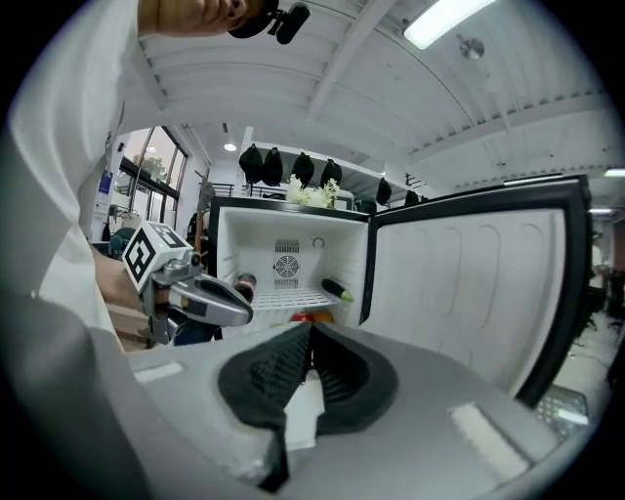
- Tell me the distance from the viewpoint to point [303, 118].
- 158.1 centimeters
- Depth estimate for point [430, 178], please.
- 240.3 centimeters
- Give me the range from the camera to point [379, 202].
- 131.0 centimeters
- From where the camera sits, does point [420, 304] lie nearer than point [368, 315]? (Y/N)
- Y
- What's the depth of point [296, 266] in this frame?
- 55.5 centimeters
